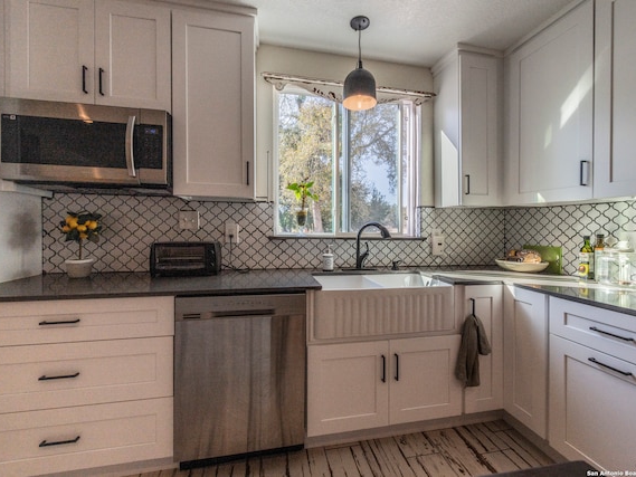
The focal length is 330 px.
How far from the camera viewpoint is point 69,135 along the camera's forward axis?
166 centimetres

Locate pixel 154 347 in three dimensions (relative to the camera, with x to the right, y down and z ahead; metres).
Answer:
(-0.76, 0.51, 1.54)

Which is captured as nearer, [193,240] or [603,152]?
[603,152]

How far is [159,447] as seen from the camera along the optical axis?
1.56 meters

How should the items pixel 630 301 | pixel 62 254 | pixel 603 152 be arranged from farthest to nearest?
pixel 62 254
pixel 603 152
pixel 630 301

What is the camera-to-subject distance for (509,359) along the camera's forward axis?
6.22 feet

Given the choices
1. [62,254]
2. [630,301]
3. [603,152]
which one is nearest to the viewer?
[630,301]

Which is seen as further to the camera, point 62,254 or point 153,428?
point 62,254

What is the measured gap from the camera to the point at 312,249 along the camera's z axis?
2.37 meters

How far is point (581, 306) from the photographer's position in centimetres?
145

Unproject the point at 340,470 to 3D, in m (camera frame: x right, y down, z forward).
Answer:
(0.11, 1.14, 1.60)

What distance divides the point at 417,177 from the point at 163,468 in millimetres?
2421

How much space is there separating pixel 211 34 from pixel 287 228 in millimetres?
1274

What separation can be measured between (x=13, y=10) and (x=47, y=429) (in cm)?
201

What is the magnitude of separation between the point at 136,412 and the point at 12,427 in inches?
18.8

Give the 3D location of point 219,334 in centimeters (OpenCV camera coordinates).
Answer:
(-47, 46, 158)

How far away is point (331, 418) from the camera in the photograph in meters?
1.73

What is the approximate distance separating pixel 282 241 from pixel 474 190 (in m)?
1.39

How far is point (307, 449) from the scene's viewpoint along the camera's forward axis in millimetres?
1757

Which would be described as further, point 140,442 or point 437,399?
point 437,399

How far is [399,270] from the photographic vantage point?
91.2 inches

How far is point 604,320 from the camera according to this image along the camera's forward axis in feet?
4.43

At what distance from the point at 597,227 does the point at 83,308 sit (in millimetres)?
2833
